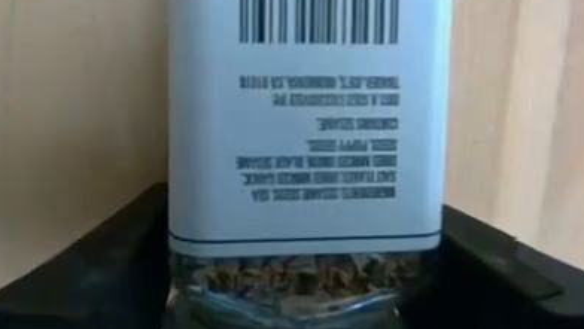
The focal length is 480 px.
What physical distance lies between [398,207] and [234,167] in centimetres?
2.5

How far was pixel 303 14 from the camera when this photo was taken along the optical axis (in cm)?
6.6

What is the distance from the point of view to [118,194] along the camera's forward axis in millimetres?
107

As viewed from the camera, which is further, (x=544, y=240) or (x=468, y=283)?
(x=544, y=240)

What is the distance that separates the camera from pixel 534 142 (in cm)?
13.0

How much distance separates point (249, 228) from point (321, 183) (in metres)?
0.012

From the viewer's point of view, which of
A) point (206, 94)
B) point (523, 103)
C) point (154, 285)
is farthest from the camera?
point (523, 103)

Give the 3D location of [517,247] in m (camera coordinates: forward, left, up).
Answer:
(0.080, -0.034, -0.012)

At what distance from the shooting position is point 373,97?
7.0cm

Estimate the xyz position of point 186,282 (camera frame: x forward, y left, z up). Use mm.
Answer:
(73, 16, -18)

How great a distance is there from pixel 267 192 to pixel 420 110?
2.5cm

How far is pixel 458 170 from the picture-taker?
0.127 metres

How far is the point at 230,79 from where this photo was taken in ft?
0.215

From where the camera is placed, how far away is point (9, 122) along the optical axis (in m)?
0.098

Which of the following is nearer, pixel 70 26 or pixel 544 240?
pixel 70 26

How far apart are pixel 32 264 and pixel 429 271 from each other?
8.4cm

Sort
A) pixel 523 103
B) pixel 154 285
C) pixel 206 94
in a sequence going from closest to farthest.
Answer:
pixel 206 94 < pixel 154 285 < pixel 523 103

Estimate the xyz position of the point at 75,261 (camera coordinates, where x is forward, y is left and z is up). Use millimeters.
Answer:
(68, 32, -14)

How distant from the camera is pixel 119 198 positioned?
0.351 feet

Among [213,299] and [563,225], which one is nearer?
[213,299]

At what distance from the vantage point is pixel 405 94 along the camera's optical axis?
0.071m

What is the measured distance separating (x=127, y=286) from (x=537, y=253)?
0.061 m
